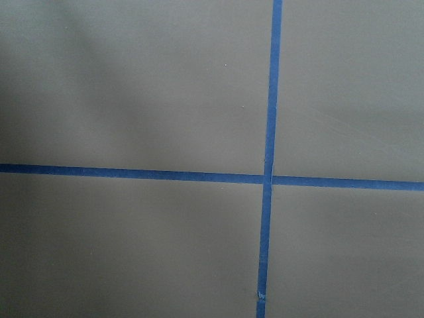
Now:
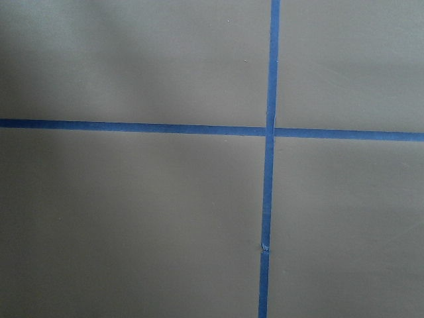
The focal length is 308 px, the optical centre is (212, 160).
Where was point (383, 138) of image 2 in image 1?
[383, 187]
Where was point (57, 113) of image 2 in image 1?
[49, 158]
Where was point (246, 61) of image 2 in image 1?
[243, 107]
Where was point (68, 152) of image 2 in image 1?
[61, 198]
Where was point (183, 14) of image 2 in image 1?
[179, 57]
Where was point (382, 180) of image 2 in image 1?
[381, 230]
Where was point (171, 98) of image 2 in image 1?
[167, 144]
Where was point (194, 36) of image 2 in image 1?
[190, 80]
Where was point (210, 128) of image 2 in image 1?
[206, 175]
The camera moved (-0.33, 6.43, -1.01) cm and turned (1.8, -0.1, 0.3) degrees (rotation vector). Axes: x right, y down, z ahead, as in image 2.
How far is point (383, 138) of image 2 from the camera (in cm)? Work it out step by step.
Match in image 1: (383, 187)
Lens distortion: small
With the camera's turn undone = (383, 187) rotated by (-1.8, 0.1, -0.3) degrees = (384, 196)
Shift in y = 196 − 138 = 58 px
Pixels from centre = 196 − 160 = 36 px
Depth = (focal length × move down − pixels from centre × move ahead) ÷ shift = (308 × 6.43 − 36 × (-1.01)) ÷ 58 = (1980.44 − (-36.36)) ÷ 58 = 2016.8 ÷ 58 = 34.8 cm
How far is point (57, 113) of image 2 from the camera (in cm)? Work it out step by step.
Match in image 1: (49, 158)
Lens distortion: small
With the camera's turn undone = (49, 158) rotated by (-1.8, 0.1, -0.3) degrees = (50, 169)
Shift in y = 169 − 113 = 56 px
Pixels from centre = 169 − 160 = 9 px
Depth = (focal length × move down − pixels from centre × move ahead) ÷ shift = (308 × 6.43 − 9 × (-1.01)) ÷ 56 = (1980.44 − (-9.09)) ÷ 56 = 1989.53 ÷ 56 = 35.5 cm
